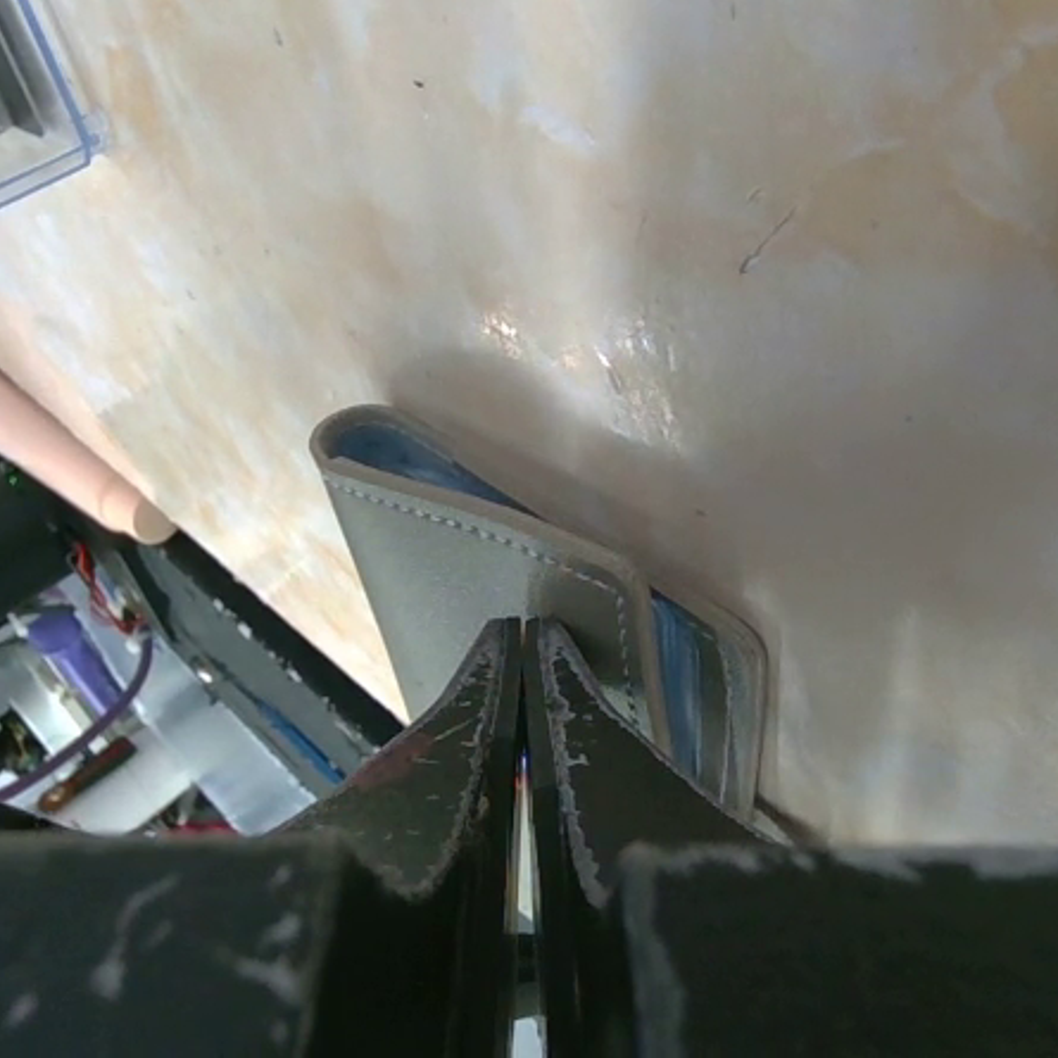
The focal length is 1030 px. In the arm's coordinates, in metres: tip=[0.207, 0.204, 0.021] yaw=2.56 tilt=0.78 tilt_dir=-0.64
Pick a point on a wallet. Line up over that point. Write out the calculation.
Wallet: pixel (462, 559)
Where the gripper would land: (595, 583)
Error right in the picture ≈ -0.015 m
Error up in the picture ≈ 0.005 m
Picture right, in the arm's axes = (cos(yaw), sin(yaw)) = (cos(2.56), sin(2.56)) = (-0.836, 0.549)
Picture up, in the arm's axes = (-sin(yaw), cos(yaw)) = (-0.549, -0.836)
Move = error right × picture right + error up × picture up = -0.015 × (-0.836, 0.549) + 0.005 × (-0.549, -0.836) = (0.010, -0.012) m
New position = tip + move = (0.207, 0.204) + (0.010, -0.012) = (0.217, 0.192) m
Length of the move = √(0.010² + (-0.012)²) = 0.016 m
Lined up before moving (within 0.02 m)? 0.016 < 0.02, so yes
